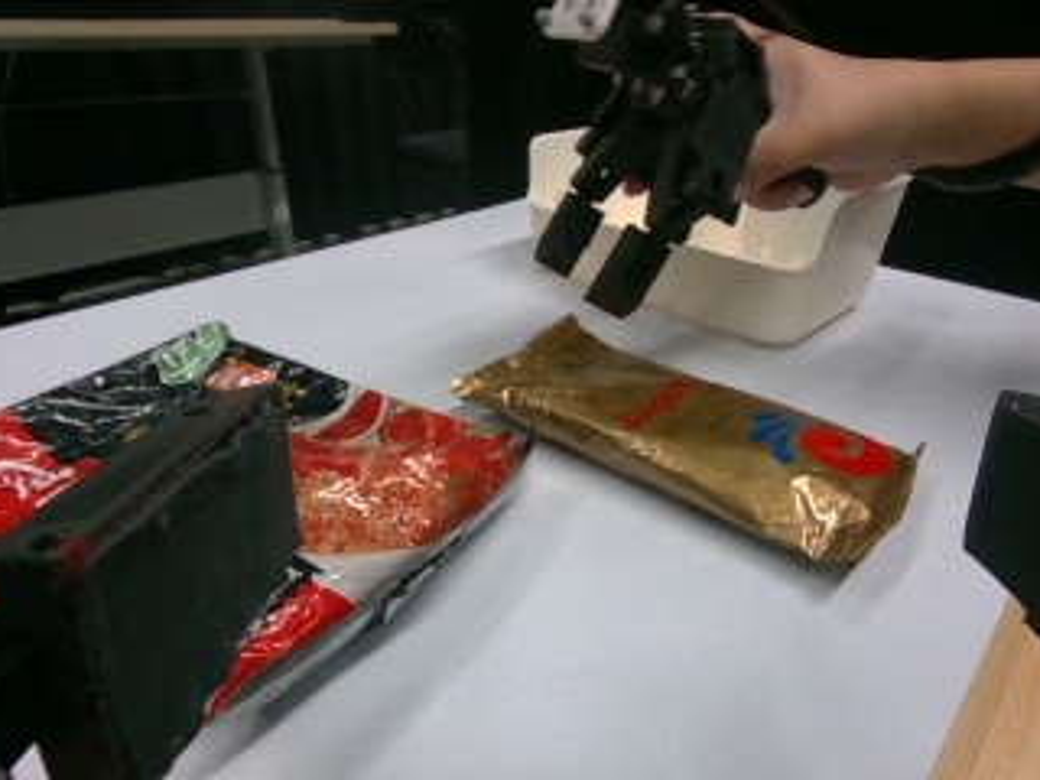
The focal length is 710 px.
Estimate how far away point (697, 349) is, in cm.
42.3
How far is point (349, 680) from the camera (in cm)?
21.3
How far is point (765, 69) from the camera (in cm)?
29.4
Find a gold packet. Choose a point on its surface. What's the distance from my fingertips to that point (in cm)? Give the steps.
Where the fingertips would meet: at (626, 437), depth ≈ 11.4 cm
Gold packet: at (801, 479), depth ≈ 27.1 cm
Ahead = object depth - fingertip depth = 27.1 - 11.4 = 15.7 cm
Right of the fingertips ≈ 8.1 cm
Down from the fingertips ≈ 2.6 cm
Straight-line distance = √(ahead² + right² + down²) = √(15.7² + 8.1² + 2.6²) = 17.9 cm
